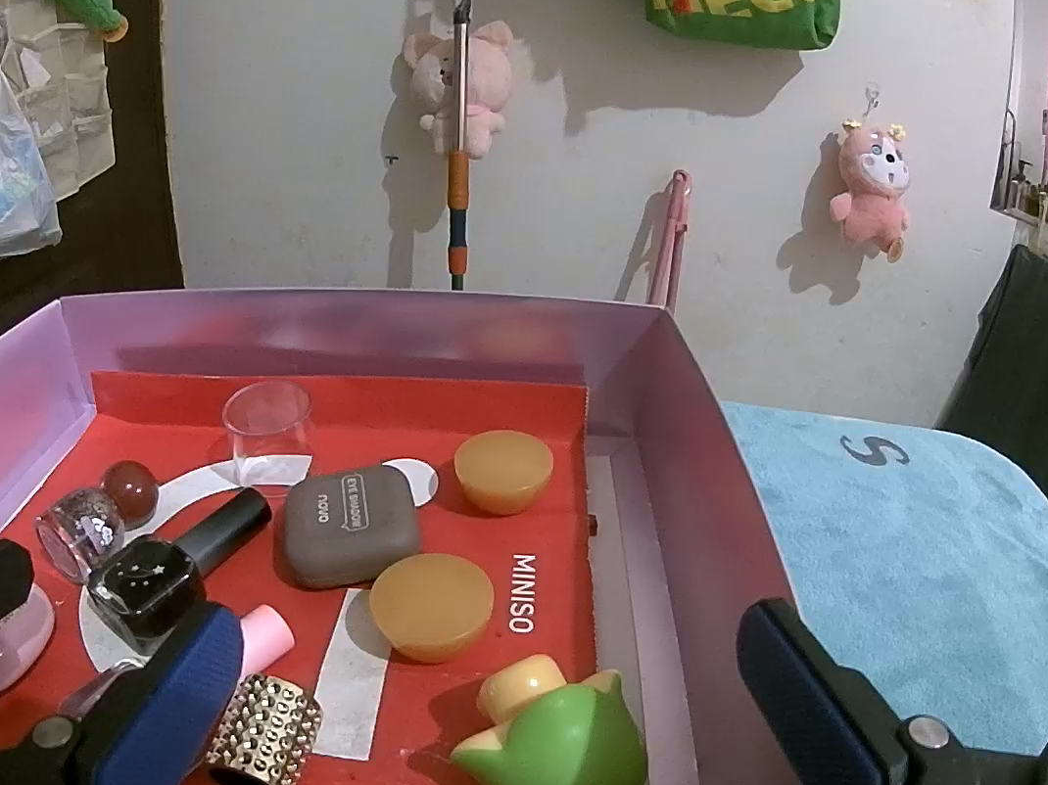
Operator: How wide is the grey eyeshadow case, for grasping purposes, in cm?
Robot: about 4.8 cm
Operator: Is the grey eyeshadow case or is the green tulip-shaped toy @ (559,763) the farther one from the camera?
Robot: the grey eyeshadow case
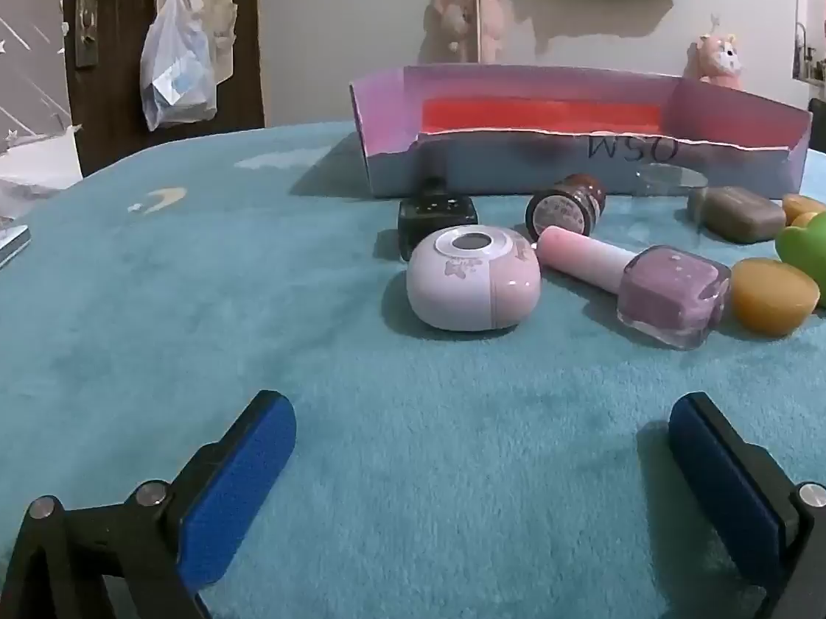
Operator: How wide is the pink compact case @ (469,277), for grasping purposes, in cm?
Robot: about 4.4 cm
Operator: Is the teal plush cloth or is the pink compact case @ (469,277) the farther one from the camera?
Robot: the pink compact case
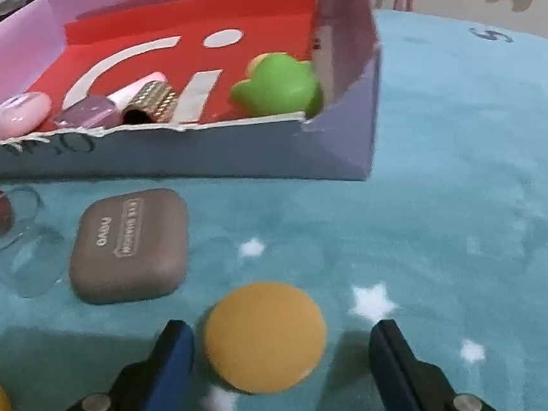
Operator: How wide is the orange disc @ (266,332), for grasping purposes, in cm?
Robot: about 3.9 cm
Operator: Is the box @ (238,156) or is the orange disc @ (266,332) the farther one from the camera?
Robot: the box
